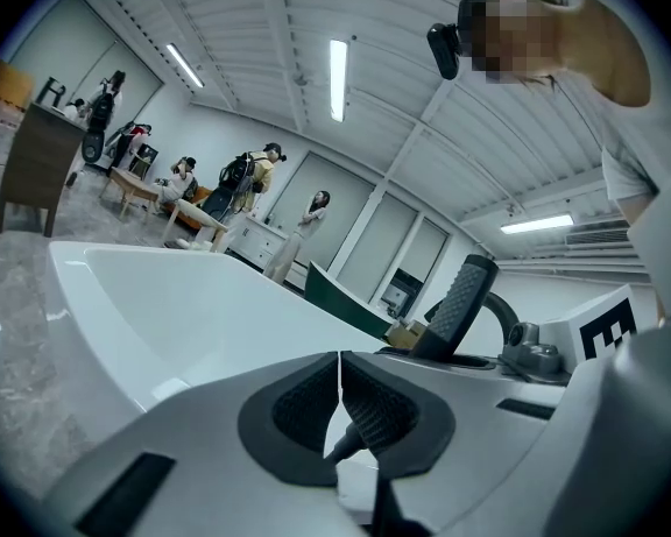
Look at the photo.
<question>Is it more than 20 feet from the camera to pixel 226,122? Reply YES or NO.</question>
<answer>NO</answer>
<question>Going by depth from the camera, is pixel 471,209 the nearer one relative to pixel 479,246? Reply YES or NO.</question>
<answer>YES</answer>
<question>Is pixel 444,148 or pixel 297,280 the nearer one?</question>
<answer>pixel 444,148</answer>
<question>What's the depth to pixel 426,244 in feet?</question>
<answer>11.2</answer>
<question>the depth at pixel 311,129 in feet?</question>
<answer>9.8</answer>
